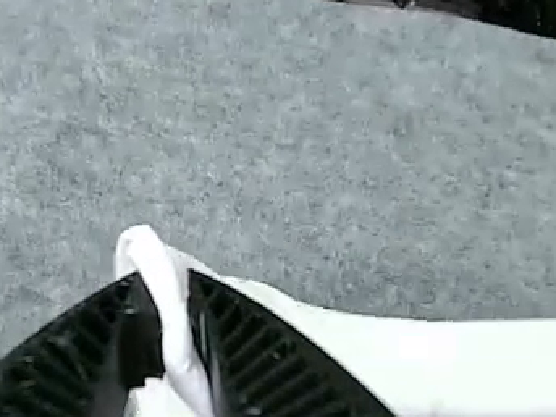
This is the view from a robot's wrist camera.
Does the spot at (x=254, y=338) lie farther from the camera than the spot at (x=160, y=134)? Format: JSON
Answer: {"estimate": false}
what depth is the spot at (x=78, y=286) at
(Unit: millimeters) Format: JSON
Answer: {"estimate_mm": 282}
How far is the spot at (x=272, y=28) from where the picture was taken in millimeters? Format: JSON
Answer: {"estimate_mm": 361}
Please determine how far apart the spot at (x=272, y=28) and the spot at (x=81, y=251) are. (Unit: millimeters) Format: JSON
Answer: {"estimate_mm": 149}
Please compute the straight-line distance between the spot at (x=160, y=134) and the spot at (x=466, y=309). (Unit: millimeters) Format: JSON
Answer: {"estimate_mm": 146}
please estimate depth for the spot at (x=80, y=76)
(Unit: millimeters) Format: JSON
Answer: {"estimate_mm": 328}
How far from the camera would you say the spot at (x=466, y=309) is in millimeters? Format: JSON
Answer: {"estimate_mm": 305}
